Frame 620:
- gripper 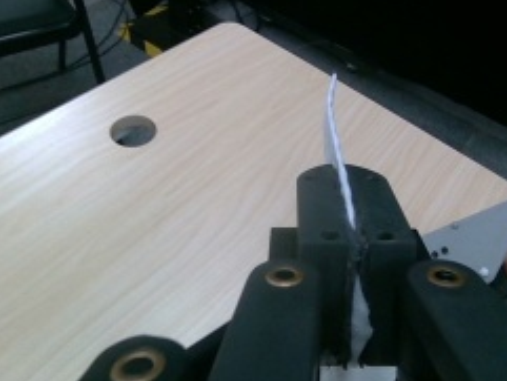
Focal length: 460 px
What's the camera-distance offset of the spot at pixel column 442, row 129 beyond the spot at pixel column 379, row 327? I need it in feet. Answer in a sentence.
I'd say 4.7 feet.
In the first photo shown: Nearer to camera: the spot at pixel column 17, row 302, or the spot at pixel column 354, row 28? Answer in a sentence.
The spot at pixel column 17, row 302 is closest.
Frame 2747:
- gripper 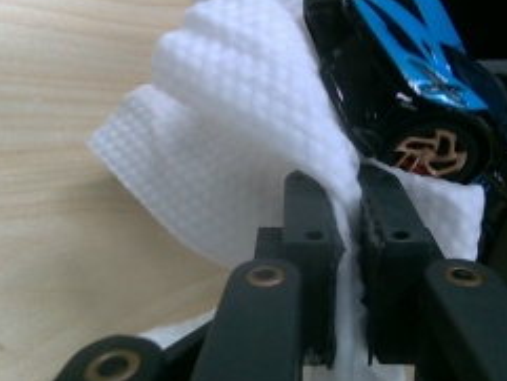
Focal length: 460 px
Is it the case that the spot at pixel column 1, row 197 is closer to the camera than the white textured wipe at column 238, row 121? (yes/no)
no
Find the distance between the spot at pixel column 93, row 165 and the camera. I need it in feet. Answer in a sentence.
It's about 0.5 feet away.
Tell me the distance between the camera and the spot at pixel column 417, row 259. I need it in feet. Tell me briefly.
Maybe 0.2 feet.
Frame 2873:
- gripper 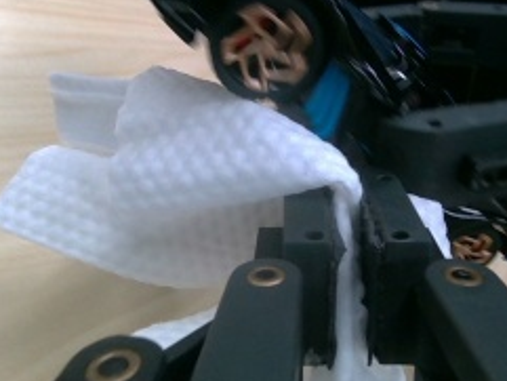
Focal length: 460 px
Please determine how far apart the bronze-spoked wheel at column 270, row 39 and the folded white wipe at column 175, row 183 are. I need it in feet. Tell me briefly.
Straight line: 0.1 feet.
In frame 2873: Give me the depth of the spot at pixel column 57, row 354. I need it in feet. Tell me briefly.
Around 0.5 feet.
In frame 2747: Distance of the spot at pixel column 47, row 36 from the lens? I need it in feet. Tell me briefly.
Maybe 0.6 feet.
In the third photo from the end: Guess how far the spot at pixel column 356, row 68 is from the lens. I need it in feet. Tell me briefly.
5.6 feet.
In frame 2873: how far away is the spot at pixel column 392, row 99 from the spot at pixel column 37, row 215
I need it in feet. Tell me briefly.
0.3 feet
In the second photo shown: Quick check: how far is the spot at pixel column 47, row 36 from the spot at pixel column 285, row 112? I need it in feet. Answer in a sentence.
They're about 0.4 feet apart.
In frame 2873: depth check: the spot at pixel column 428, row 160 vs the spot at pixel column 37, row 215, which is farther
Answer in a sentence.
The spot at pixel column 37, row 215 lies farther out.
